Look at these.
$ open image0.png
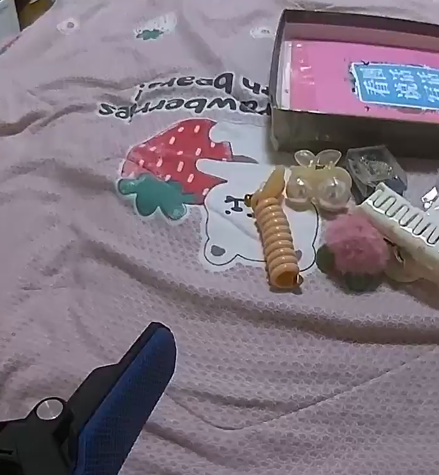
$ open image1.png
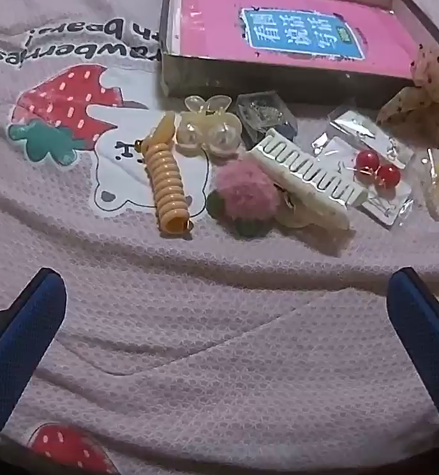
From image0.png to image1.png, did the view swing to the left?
no

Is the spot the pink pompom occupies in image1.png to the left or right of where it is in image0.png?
left

